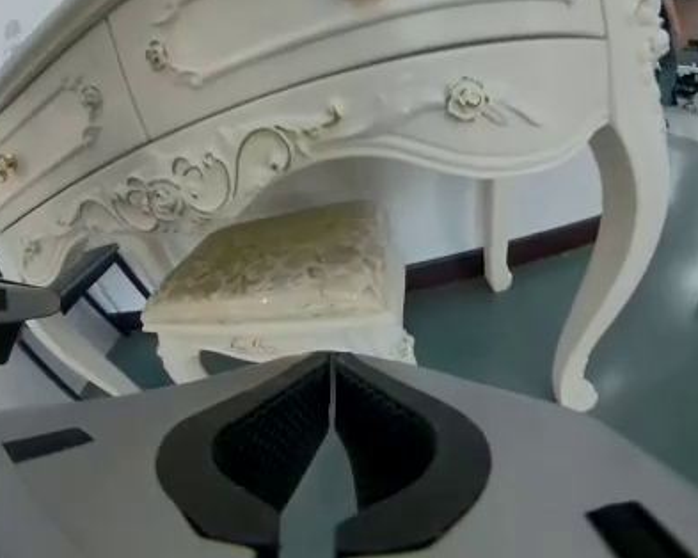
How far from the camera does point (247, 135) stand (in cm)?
15.7

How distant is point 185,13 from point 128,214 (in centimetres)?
17.6

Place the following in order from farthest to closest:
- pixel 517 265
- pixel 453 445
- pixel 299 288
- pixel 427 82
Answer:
pixel 517 265 > pixel 299 288 > pixel 427 82 > pixel 453 445

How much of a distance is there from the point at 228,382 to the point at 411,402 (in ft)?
0.192

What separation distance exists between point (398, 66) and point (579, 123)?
137 millimetres

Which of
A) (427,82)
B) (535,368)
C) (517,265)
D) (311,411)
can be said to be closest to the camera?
(311,411)

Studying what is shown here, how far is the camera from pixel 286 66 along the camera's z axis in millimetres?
129

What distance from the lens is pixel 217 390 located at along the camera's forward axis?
8.1 centimetres

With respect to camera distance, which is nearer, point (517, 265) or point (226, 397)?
point (226, 397)

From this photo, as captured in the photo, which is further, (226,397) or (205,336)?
(205,336)

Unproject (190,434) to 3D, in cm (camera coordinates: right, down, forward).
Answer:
(-3.9, 4.1, 6.0)

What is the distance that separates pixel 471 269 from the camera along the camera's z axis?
0.759m

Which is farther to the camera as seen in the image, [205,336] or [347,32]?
[205,336]

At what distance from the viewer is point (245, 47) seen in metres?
0.121

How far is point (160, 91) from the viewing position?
0.138m

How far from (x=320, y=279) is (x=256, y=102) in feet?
0.674

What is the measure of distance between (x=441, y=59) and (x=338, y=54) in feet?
0.207

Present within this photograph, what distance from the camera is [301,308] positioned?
0.299 m

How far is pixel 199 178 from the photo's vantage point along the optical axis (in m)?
0.177

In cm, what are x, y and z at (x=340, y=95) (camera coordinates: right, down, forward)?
(-0.5, -11.2, 13.9)

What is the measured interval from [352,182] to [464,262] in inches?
15.85

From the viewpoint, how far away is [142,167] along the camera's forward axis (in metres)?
0.174

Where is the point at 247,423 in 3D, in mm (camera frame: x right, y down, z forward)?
(-27, 41, 71)
